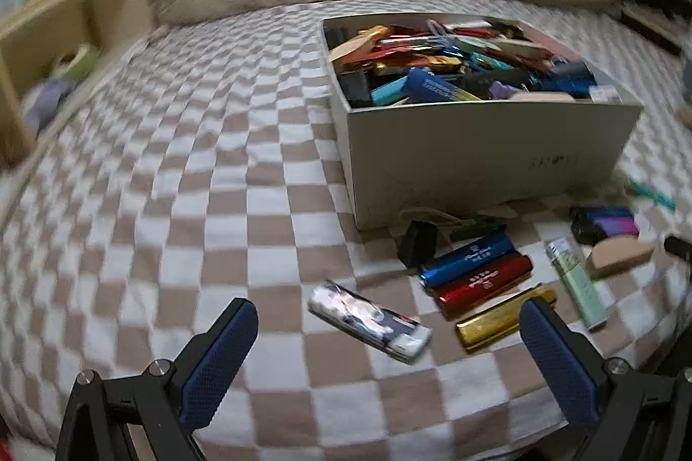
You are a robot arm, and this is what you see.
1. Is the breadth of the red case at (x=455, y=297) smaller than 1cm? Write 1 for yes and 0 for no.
0
